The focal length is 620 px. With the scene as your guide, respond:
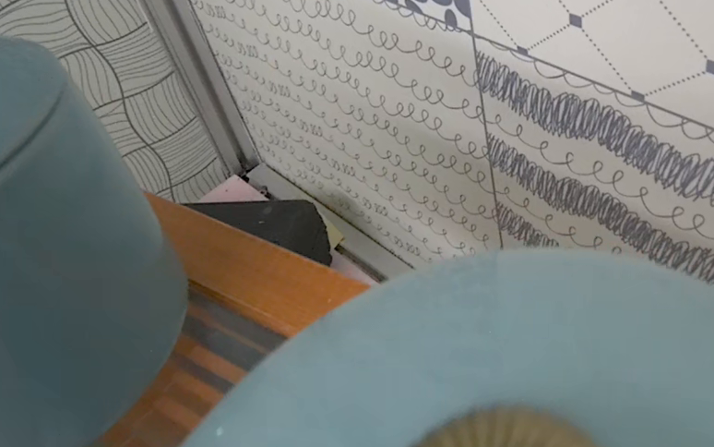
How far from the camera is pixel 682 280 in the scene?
6.7 cm

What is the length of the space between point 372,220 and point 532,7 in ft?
1.12

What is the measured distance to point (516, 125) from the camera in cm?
34.2

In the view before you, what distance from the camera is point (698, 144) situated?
0.24 metres

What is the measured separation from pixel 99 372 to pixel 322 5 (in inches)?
12.36

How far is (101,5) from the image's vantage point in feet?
2.03

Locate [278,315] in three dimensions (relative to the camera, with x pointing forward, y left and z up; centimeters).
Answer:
(19.7, 2.0, -2.3)

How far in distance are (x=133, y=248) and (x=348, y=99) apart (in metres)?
0.33

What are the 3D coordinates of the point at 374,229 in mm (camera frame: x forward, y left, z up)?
(608, -21, -3)

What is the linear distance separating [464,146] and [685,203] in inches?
6.26

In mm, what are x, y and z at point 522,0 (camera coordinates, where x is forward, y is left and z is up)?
(279, -78, 99)

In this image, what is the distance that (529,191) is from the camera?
37.2 cm

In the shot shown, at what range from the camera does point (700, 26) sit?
0.21m

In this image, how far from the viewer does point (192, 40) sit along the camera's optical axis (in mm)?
650

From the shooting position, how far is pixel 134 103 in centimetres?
68.0

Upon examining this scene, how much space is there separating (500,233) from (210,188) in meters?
0.44

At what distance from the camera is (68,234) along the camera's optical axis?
15.8cm

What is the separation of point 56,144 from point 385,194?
401 millimetres
